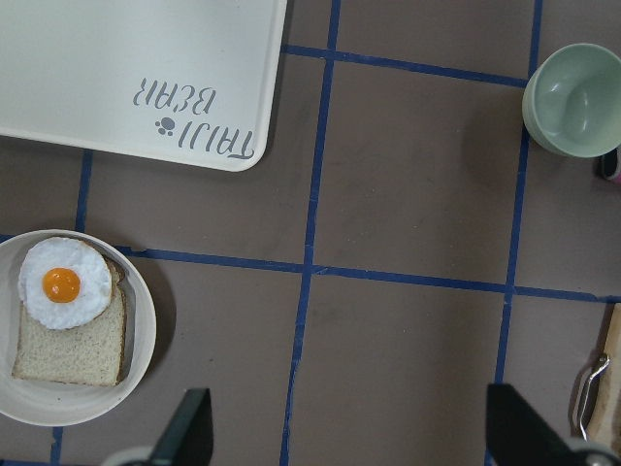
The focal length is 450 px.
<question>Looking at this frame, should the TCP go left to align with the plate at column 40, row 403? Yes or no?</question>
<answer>Yes</answer>
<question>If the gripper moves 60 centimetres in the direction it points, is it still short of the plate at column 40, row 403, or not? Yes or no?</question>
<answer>No</answer>
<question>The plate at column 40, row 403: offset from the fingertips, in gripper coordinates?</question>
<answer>Left by 29.6 centimetres, then down by 15.3 centimetres, then forward by 29.1 centimetres</answer>
